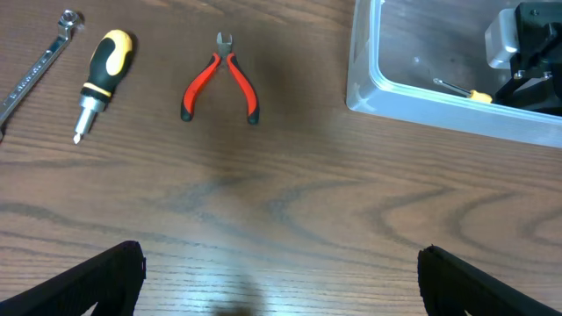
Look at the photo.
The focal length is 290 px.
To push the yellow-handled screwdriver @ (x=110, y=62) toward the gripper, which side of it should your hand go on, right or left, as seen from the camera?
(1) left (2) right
1

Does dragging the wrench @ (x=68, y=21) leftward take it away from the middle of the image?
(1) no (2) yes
2

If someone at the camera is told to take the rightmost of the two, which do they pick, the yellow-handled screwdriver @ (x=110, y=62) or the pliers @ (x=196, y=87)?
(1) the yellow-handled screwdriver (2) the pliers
2

